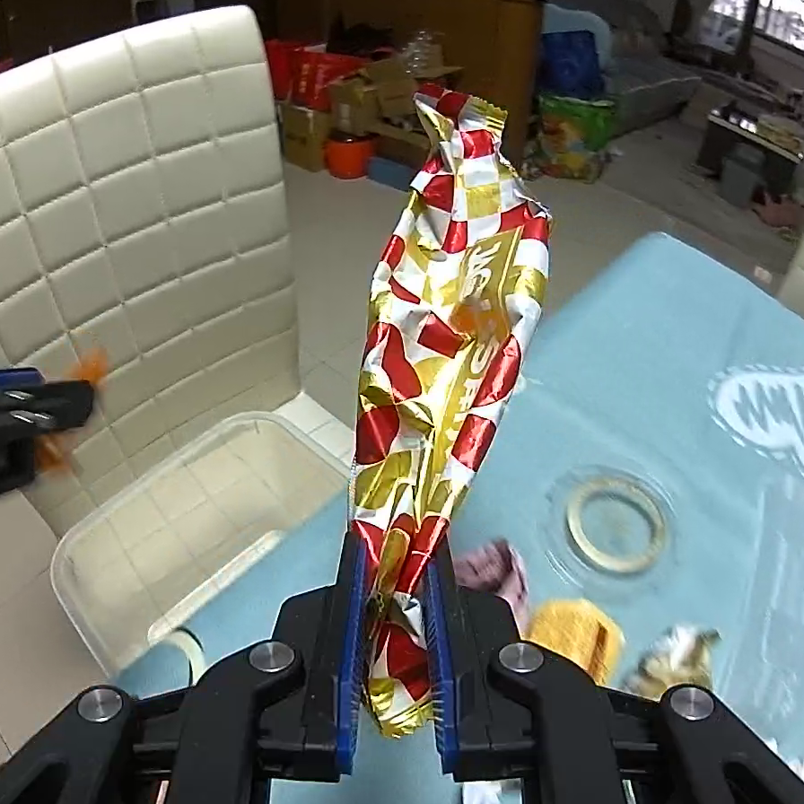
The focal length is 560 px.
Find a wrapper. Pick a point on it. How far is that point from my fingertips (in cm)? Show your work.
Where the fingertips would meet: pixel (397, 575), depth ~ 12.9 cm
Wrapper: pixel (456, 297), depth ~ 13.1 cm
Ahead = object depth - fingertip depth = 13.1 - 12.9 = 0.2 cm
Right of the fingertips ~ 1.4 cm
Down from the fingertips ~ -6.7 cm
Total distance = sqrt(ahead**2 + right**2 + down**2) = sqrt(0.2**2 + 1.4**2 + (-6.7)**2) = 6.8 cm
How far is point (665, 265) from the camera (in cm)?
46.1
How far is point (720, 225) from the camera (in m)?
2.19
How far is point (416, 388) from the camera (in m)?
0.13
